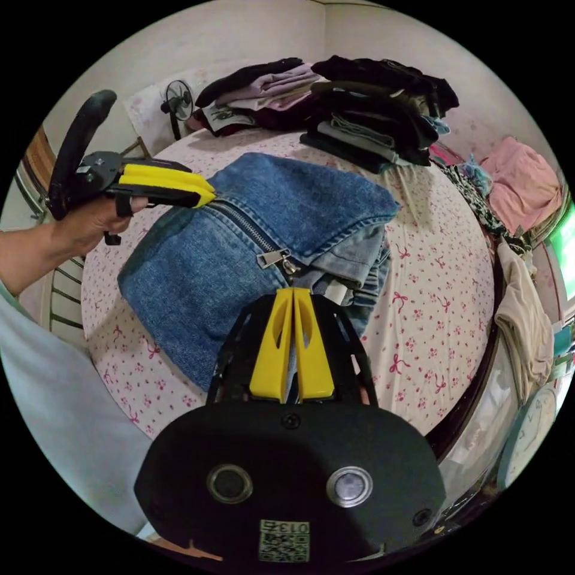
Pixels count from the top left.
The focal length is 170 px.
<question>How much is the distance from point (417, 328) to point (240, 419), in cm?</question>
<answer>about 29.5 cm</answer>
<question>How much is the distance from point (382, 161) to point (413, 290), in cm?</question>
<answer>about 38.8 cm</answer>
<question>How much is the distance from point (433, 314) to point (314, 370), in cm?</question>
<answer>about 30.2 cm</answer>
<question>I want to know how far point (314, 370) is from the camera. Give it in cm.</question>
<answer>about 6.7 cm</answer>
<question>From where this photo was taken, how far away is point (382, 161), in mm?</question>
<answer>about 350 mm</answer>
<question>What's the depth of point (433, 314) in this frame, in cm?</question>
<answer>about 23.5 cm</answer>
